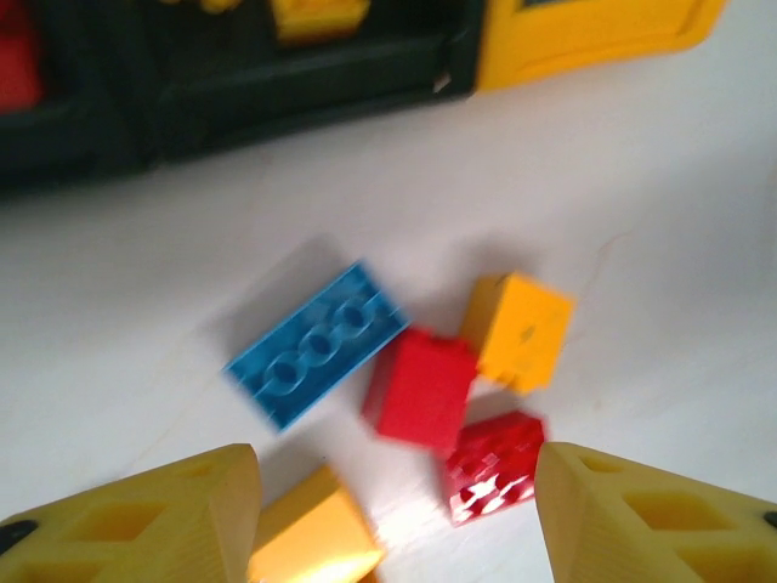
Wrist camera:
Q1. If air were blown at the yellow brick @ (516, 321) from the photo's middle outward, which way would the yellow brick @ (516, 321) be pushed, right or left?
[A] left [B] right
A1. B

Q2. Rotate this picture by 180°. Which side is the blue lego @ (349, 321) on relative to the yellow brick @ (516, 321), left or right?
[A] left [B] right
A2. B

